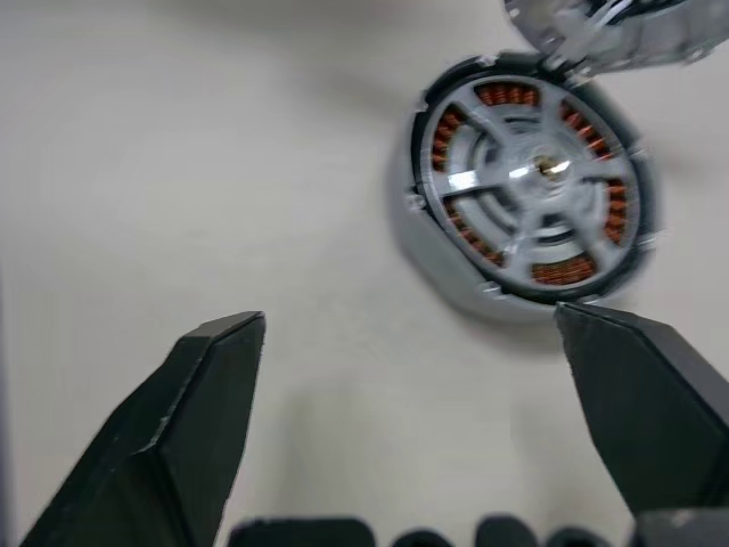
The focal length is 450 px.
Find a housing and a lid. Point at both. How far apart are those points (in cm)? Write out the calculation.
Housing: at (437, 267), depth ~ 14.8 cm
Lid: at (592, 30), depth ~ 15.0 cm
Gap in the image plane ~ 9.6 cm
Depth gap = 15.0 - 14.8 = 0.2 cm
Total distance = sqrt(gap in the image plane**2 + depth gap**2) = sqrt(9.6**2 + 0.2**2) = 9.6 cm
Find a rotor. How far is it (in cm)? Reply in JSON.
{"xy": [525, 181], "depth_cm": 15.2}
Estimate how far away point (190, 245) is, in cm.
15.0
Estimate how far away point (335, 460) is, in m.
0.134
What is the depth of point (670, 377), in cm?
6.7
